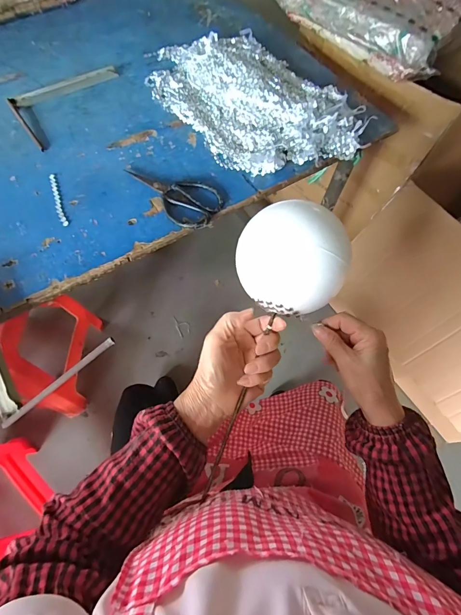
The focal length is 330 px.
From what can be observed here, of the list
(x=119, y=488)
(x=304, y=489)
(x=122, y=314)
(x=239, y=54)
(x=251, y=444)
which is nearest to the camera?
(x=119, y=488)

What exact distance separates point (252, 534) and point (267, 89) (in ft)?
2.298

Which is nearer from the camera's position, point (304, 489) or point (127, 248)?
point (304, 489)

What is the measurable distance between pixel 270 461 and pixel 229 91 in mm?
702

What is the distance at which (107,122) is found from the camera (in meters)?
0.655

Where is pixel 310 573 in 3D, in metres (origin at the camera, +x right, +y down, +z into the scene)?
(0.046, 0.154, 0.190)

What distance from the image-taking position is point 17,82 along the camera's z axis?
27.93 inches

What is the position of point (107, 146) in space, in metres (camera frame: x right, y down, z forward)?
(-0.232, -0.304, 0.620)

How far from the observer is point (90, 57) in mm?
755

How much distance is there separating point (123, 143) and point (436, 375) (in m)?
0.846

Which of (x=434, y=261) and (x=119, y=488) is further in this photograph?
(x=434, y=261)

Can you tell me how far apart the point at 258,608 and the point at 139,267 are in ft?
3.695

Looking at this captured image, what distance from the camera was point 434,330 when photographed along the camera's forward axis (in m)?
0.757

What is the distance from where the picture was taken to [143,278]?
1.204m

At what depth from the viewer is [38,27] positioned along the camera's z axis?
816 millimetres

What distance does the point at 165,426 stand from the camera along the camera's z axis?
0.990ft

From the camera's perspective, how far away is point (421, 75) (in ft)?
2.368

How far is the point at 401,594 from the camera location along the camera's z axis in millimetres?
203

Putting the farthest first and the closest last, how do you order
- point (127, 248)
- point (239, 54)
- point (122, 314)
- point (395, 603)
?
point (122, 314) > point (239, 54) > point (127, 248) > point (395, 603)

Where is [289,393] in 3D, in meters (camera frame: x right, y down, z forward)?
(0.124, 0.182, 0.698)

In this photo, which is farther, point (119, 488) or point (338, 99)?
point (338, 99)

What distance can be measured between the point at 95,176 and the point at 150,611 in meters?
0.595

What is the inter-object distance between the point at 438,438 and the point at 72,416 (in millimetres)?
1226
